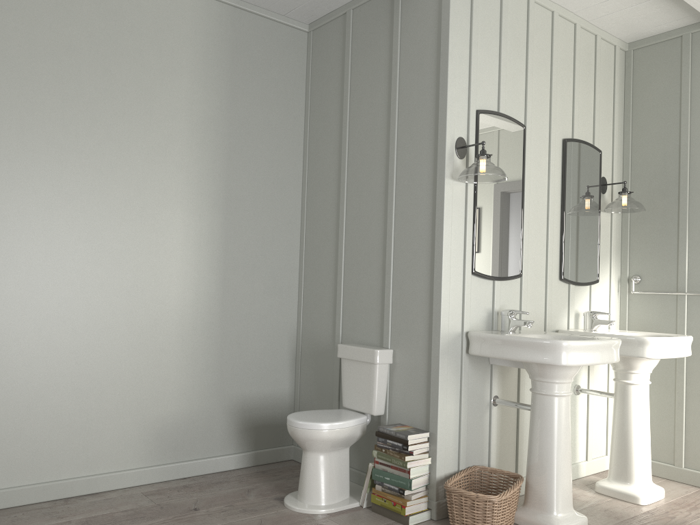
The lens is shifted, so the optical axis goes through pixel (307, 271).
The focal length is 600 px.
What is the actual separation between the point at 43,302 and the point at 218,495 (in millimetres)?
1309

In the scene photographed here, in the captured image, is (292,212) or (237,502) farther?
(292,212)

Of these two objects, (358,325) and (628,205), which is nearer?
(358,325)

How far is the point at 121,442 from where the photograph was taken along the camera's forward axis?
10.4ft

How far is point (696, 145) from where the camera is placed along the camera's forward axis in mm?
3654

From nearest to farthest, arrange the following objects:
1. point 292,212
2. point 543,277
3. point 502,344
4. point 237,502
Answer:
point 502,344, point 237,502, point 543,277, point 292,212

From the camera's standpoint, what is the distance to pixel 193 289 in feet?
11.2

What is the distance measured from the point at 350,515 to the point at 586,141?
2.62 m

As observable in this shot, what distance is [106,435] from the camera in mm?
3120

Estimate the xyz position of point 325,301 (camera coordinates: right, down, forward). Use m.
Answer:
(0.10, 0.18, 3.64)

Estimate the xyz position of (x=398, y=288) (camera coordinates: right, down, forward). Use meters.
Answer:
(0.47, 0.09, 3.15)

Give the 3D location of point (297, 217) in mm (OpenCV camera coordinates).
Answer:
(-68, -345, 3847)

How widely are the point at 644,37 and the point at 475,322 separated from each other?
2.36 meters

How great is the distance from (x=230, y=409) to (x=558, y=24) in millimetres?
2948

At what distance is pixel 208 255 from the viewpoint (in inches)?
137

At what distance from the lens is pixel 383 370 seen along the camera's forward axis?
10.2ft

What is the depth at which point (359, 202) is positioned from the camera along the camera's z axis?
343 cm

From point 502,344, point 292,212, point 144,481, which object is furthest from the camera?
point 292,212

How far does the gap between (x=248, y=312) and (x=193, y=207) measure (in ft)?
2.33

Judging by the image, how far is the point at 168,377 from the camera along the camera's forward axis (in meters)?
3.32

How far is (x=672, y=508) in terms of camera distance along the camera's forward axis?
3172 millimetres

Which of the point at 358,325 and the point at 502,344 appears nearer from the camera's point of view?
the point at 502,344

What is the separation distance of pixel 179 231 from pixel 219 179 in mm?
399
